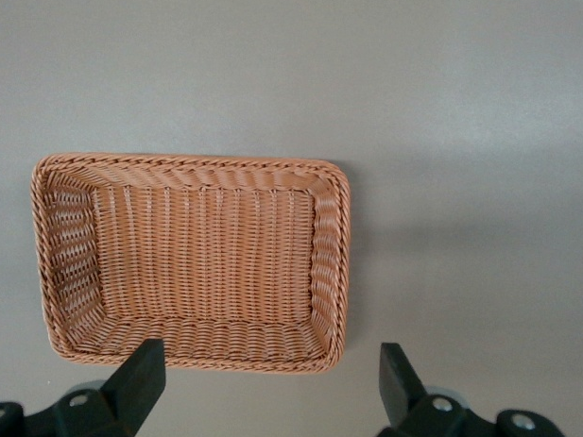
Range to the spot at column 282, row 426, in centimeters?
Close to 50.3 centimeters.
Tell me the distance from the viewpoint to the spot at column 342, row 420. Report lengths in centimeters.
It's 50.0 centimeters away.
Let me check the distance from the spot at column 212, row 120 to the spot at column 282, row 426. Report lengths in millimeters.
Roughly 420 millimeters in a straight line.
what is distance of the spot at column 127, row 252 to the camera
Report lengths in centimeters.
About 46.4 centimeters from the camera.
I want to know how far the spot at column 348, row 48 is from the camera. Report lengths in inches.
Close to 16.7 inches.
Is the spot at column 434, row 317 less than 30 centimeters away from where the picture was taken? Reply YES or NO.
NO
